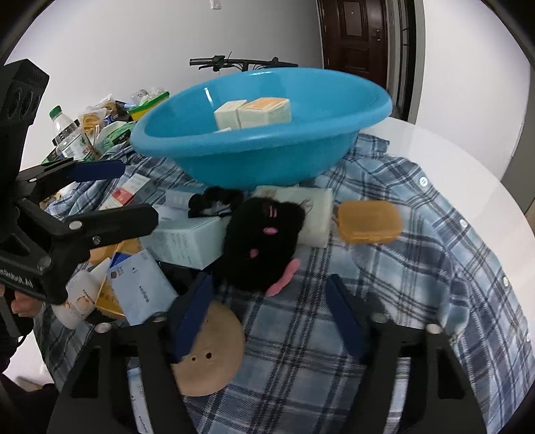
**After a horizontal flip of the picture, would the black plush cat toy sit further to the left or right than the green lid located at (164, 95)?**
left

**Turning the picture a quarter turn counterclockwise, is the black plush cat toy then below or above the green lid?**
above

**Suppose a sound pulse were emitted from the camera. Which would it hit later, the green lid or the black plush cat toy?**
the green lid

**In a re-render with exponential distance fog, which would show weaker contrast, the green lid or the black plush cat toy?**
the green lid

